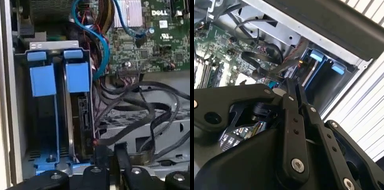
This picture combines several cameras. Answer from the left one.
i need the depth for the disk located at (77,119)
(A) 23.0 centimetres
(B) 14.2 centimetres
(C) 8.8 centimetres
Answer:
A
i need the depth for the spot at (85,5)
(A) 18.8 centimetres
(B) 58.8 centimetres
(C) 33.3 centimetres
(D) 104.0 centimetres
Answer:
C
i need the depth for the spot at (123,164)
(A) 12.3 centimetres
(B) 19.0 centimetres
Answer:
A
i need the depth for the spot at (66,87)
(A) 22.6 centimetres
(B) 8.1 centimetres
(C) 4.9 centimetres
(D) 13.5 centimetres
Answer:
A
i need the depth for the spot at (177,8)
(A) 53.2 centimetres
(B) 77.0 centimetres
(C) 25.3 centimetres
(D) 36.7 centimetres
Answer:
D
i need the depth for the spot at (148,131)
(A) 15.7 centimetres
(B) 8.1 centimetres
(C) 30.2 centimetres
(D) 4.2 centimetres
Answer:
C
